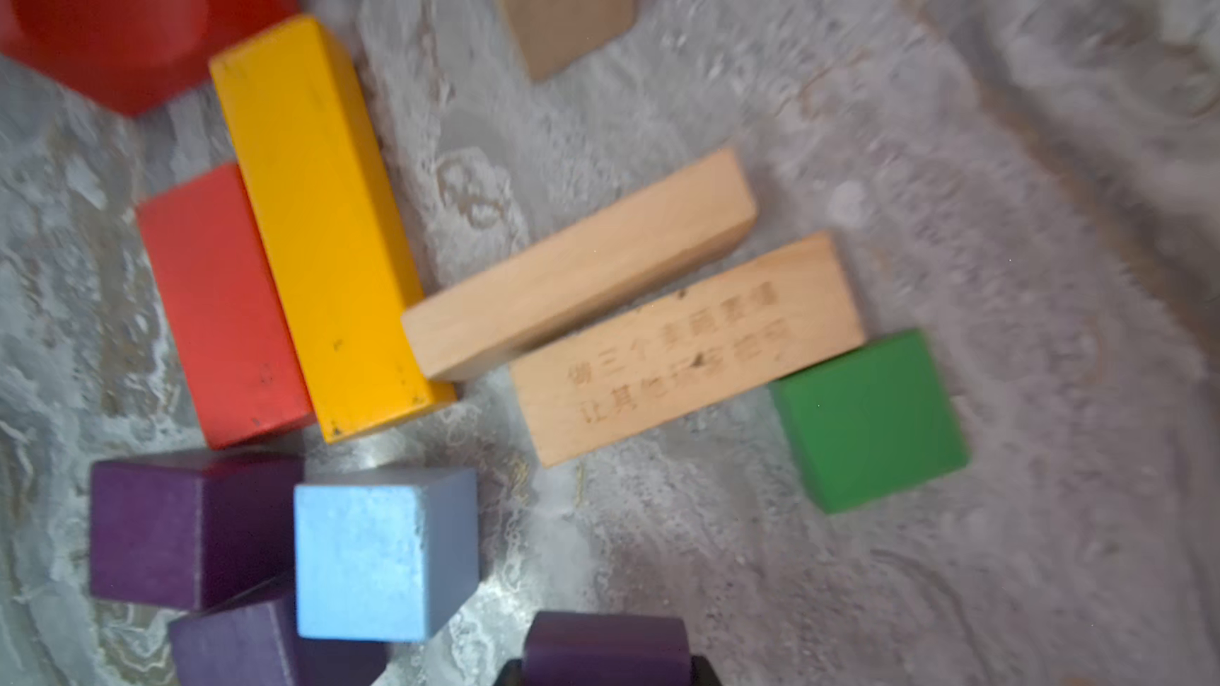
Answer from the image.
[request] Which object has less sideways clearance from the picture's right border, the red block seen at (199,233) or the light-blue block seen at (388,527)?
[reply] the light-blue block
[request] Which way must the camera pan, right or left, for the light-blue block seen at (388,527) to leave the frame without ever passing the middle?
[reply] right
